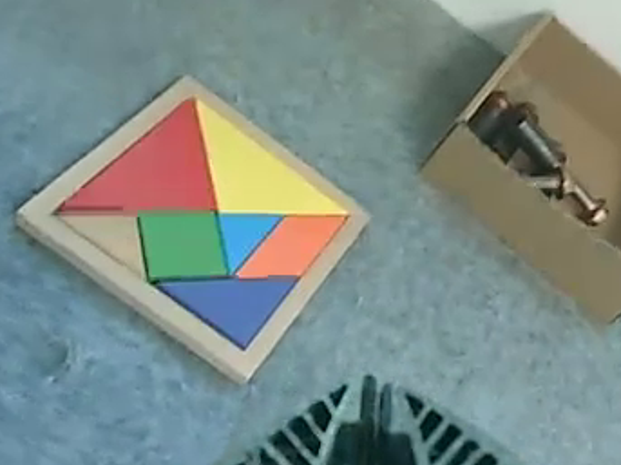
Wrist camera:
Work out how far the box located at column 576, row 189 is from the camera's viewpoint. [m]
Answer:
Roughly 0.501 m
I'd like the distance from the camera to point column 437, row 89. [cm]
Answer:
Roughly 52.3 cm
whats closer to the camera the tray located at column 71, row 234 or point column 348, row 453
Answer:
Point column 348, row 453
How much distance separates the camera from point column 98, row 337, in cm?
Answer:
Roughly 36.1 cm
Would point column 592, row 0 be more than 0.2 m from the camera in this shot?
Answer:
Yes
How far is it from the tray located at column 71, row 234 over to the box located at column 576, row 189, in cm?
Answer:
Roughly 30.0 cm
